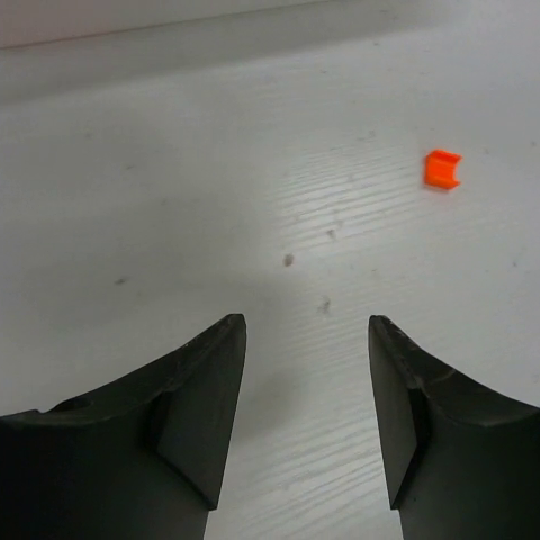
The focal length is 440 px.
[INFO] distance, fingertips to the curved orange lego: 0.125 meters
